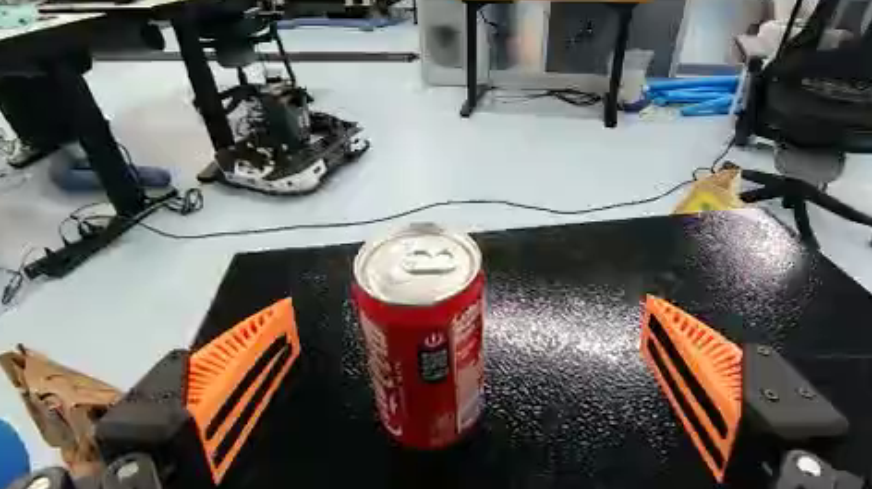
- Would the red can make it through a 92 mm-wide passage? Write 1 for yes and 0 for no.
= 1
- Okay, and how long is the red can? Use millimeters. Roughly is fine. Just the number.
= 112
